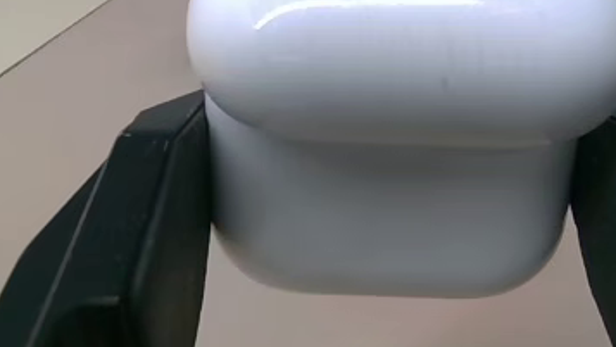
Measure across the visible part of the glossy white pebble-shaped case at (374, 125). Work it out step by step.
True size: about 4.3 cm
Opposite edges: (210, 118), (580, 134)
Size in the image = sqrt((580 - 210)^2 + (134 - 118)^2) = 370 px
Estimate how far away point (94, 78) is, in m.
0.36
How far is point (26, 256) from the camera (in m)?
0.07
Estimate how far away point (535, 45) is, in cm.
6.9
